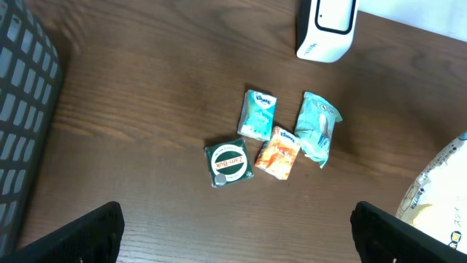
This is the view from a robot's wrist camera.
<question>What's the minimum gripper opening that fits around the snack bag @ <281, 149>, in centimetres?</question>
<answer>That'd be about 5.4 centimetres.</answer>
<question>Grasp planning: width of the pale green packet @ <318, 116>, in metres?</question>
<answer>0.060 metres</answer>
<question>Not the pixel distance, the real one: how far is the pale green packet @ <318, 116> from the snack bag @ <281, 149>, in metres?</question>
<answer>Roughly 0.091 metres.</answer>
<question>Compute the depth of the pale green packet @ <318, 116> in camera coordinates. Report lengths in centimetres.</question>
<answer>Maybe 40.4 centimetres.</answer>
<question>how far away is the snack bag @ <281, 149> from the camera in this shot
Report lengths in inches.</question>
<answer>Depth: 14.9 inches.</answer>
